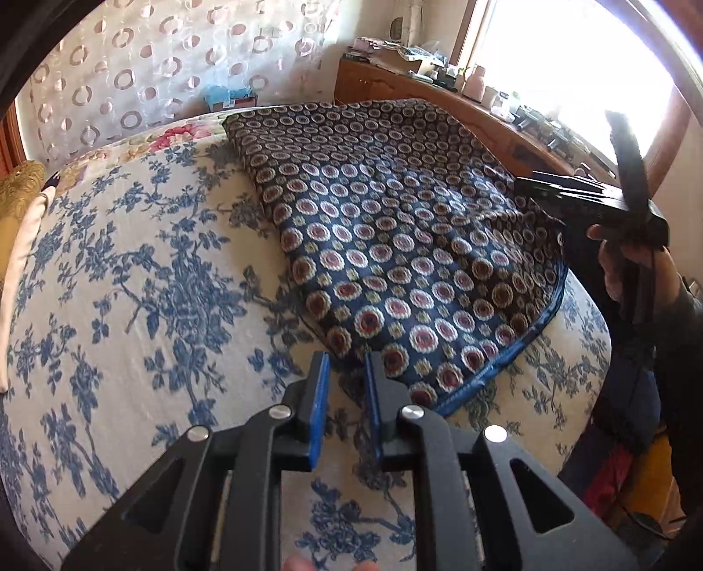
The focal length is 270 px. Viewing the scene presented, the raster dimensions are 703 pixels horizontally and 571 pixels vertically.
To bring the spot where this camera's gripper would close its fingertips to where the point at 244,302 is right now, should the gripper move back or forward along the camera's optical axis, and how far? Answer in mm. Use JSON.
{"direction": "forward", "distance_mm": 24}

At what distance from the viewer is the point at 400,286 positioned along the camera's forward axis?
16.9 centimetres

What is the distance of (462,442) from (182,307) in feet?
0.524

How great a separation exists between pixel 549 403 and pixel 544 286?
104 mm

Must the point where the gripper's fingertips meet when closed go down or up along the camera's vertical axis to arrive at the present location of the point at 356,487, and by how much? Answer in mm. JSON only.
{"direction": "down", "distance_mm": 61}

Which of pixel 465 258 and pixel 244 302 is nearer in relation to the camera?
pixel 244 302

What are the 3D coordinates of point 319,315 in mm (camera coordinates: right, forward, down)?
(-17, 151, 13)

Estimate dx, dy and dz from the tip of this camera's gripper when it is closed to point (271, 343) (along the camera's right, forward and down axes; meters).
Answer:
(-0.043, 0.013, -0.007)

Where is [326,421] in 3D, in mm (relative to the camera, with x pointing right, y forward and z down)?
(-12, 125, 65)

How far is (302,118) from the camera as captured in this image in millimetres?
275

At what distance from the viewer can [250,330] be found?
0.478 ft

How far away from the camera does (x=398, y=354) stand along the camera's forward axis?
134 mm

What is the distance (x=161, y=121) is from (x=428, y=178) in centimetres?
199.3

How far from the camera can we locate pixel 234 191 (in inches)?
8.41

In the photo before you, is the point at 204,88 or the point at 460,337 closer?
the point at 460,337

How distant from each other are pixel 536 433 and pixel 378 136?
0.339 m

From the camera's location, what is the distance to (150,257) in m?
0.158

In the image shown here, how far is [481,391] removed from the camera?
0.149m

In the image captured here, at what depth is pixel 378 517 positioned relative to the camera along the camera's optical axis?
0.099m

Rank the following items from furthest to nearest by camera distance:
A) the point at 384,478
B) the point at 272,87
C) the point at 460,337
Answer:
the point at 272,87 → the point at 460,337 → the point at 384,478

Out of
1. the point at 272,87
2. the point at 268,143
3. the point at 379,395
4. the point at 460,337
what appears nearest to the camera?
the point at 379,395

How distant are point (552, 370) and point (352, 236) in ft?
0.635

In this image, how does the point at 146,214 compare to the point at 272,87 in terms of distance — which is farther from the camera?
the point at 272,87

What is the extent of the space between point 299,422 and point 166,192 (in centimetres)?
24.4

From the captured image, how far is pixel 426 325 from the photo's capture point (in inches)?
5.89

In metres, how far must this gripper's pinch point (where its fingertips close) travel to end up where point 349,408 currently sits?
0.025

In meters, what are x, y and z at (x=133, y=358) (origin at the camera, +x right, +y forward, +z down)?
(-0.126, 0.117, 0.038)
